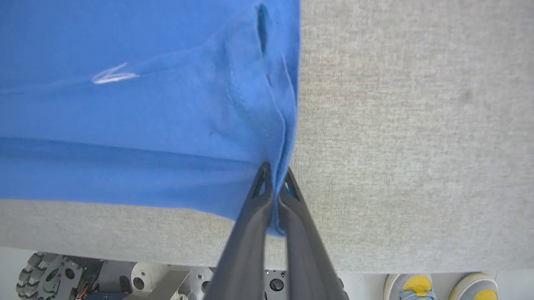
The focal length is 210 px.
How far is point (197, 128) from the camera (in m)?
0.116
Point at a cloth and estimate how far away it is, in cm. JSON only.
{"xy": [149, 84], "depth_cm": 11.2}
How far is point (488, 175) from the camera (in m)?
0.116
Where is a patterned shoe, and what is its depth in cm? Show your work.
Location: (406, 286)
Opposite edges: (384, 286), (431, 286)
Span in the image = 431 - 384 = 47 px
Physical span: about 8.9 cm
Depth = focal length * physical span / span in the image = 210 * 8.9 / 47 = 39.8 cm
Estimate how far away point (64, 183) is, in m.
0.131
